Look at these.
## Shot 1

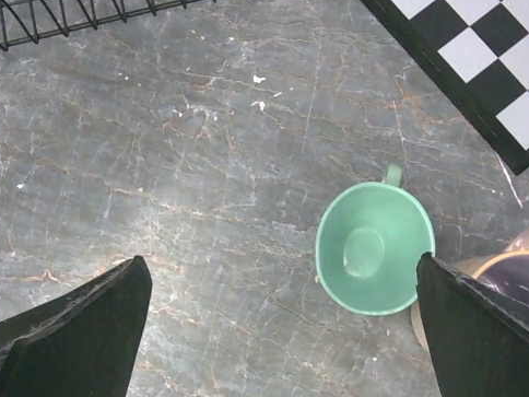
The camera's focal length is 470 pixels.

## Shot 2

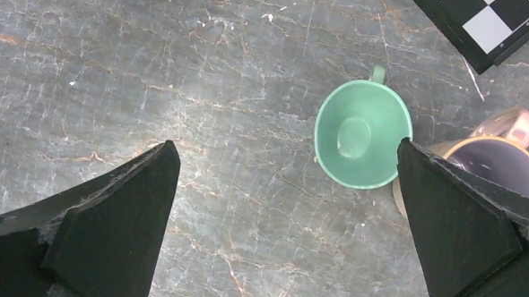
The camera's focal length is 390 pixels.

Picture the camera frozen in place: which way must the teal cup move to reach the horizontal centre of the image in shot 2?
left
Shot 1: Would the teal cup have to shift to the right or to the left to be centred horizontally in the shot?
left
